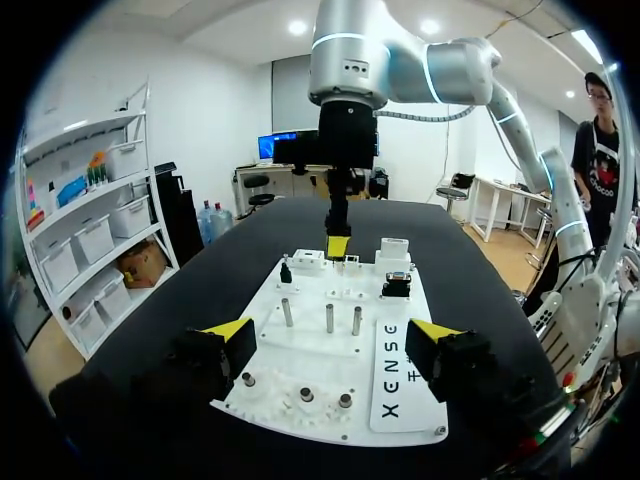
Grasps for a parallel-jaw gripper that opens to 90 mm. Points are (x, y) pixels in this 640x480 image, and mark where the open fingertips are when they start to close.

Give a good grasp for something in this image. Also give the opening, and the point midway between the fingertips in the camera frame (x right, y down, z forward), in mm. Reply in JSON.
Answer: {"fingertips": [[367, 292], [422, 291]], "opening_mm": 82, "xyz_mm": [93, 67, 282]}

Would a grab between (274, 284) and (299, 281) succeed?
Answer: Yes

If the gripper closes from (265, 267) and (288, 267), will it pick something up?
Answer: No

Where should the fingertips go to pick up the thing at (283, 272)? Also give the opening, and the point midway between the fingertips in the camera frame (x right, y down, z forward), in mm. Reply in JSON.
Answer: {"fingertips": [[273, 282], [300, 281]], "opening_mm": 42, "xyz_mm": [-64, 57, 311]}

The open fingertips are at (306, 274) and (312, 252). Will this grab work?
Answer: Yes

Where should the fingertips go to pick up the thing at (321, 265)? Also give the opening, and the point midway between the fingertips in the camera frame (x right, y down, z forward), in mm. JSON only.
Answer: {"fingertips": [[290, 259], [331, 265]], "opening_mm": 79, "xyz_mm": [-36, 33, 378]}

